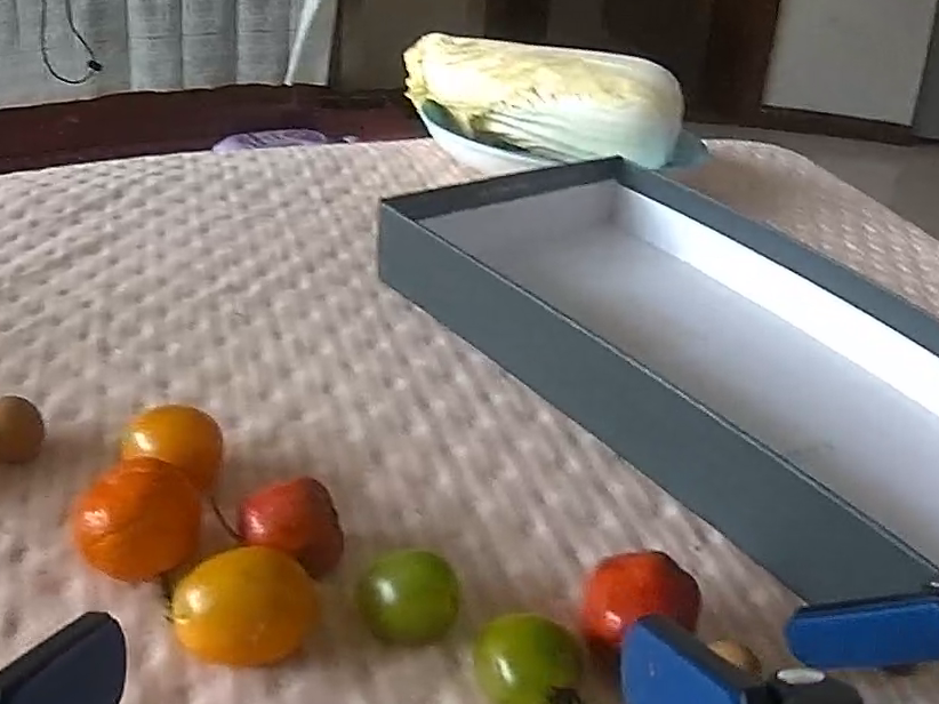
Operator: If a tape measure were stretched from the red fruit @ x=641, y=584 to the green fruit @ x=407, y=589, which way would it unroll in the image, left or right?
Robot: left
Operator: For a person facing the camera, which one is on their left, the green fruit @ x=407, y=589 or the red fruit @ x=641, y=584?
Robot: the red fruit
